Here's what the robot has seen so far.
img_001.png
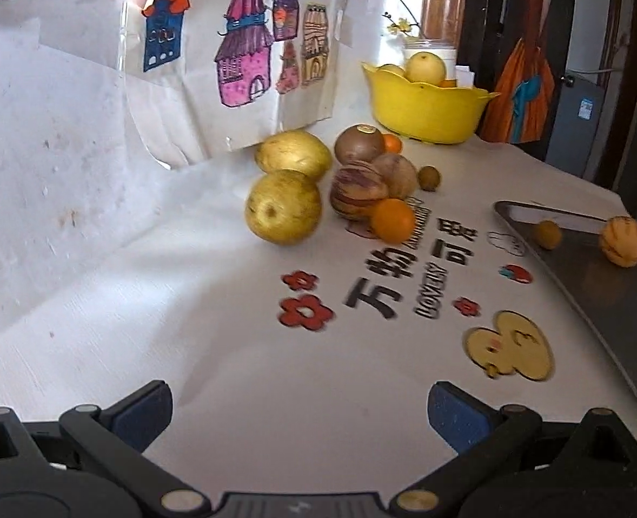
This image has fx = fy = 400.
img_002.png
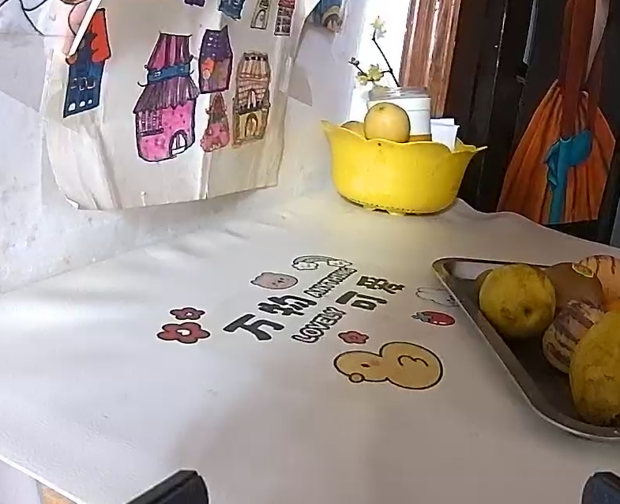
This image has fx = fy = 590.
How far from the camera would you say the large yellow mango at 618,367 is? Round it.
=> about 26 cm
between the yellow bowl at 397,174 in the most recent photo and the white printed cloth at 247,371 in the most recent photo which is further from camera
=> the yellow bowl
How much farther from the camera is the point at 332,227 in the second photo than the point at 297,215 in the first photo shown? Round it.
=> 40 cm
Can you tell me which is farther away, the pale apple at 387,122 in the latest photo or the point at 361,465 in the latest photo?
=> the pale apple at 387,122 in the latest photo
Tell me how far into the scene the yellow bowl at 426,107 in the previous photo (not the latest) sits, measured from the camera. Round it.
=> about 53 cm
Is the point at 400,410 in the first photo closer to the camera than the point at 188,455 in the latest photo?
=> yep
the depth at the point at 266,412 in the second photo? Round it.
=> about 27 cm
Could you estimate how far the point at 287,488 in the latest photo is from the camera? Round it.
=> about 21 cm
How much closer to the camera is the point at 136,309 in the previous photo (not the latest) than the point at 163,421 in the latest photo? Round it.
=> 5 cm
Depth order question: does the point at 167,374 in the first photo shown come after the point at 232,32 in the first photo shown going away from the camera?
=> nope
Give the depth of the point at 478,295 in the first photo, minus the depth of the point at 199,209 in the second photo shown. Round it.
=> -32 cm
